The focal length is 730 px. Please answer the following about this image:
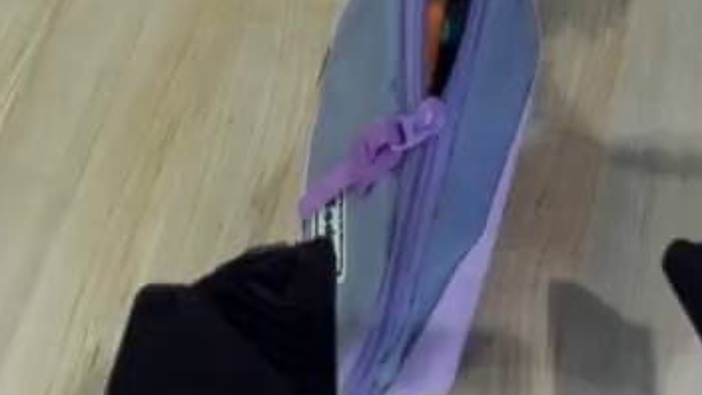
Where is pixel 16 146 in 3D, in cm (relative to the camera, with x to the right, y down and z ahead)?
(-15.7, -2.4, 33.8)

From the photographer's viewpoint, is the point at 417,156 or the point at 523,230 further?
the point at 523,230

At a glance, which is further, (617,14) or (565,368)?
(617,14)

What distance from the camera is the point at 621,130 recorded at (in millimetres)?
342

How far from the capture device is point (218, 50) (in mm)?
353

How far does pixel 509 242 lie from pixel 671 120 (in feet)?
0.32

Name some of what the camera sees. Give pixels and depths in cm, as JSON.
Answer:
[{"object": "unzipped bag", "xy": [431, 136], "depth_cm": 23.8}]

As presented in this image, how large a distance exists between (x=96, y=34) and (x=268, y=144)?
0.340 ft

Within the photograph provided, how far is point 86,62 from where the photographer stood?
35.1 cm

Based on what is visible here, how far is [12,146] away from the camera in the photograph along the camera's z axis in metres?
0.34

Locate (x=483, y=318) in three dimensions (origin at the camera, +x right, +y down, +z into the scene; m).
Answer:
(0.057, 0.052, 0.316)

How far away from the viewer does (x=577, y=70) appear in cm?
35.0

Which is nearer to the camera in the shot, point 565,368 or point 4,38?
point 565,368

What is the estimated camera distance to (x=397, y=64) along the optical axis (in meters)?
0.25

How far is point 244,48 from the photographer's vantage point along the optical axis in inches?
13.90

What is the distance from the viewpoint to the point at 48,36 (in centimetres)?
35.5

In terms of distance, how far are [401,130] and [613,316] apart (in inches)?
5.67

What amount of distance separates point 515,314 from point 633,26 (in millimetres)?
155
